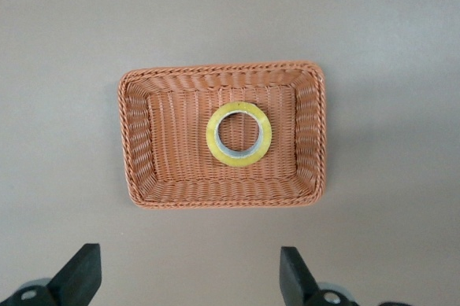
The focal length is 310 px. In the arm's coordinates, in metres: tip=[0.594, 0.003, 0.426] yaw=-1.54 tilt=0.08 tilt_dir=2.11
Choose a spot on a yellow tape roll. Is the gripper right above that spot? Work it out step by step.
Yellow tape roll: at (233, 158)
Spot straight below the gripper: (220, 156)
Error right in the picture ~ 0.023 m
Error up in the picture ~ -0.005 m
Picture right, in the arm's axes = (cos(yaw), sin(yaw)) = (cos(-1.54), sin(-1.54)) = (0.031, -1.000)
Picture up, in the arm's axes = (-sin(yaw), cos(yaw)) = (1.000, 0.031)
Move = error right * picture right + error up * picture up = 0.023 * (0.031, -1.000) + (-0.005) * (1.000, 0.031) = (-0.004, -0.023) m
Target = tip + move = (0.594, 0.003) + (-0.004, -0.023) = (0.590, -0.020) m
Length of the move = sqrt((-0.004)**2 + (-0.023)**2) = 0.023 m
Lined up (within 0.02 m)? 0.023 >= 0.02, so no
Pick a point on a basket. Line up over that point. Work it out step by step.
Basket: at (168, 105)
Spot straight below the gripper: (220, 156)
Error right in the picture ~ -0.097 m
Error up in the picture ~ 0.091 m
Picture right, in the arm's axes = (cos(yaw), sin(yaw)) = (cos(-1.54), sin(-1.54)) = (0.031, -1.000)
Picture up, in the arm's axes = (-sin(yaw), cos(yaw)) = (1.000, 0.031)
Move = error right * picture right + error up * picture up = -0.097 * (0.031, -1.000) + 0.091 * (1.000, 0.031) = (0.088, 0.100) m
Target = tip + move = (0.594, 0.003) + (0.088, 0.100) = (0.682, 0.103) m
Length of the move = sqrt(0.088**2 + 0.100**2) = 0.133 m
Lined up before moving (within 0.02 m)? 0.133 >= 0.02, so no
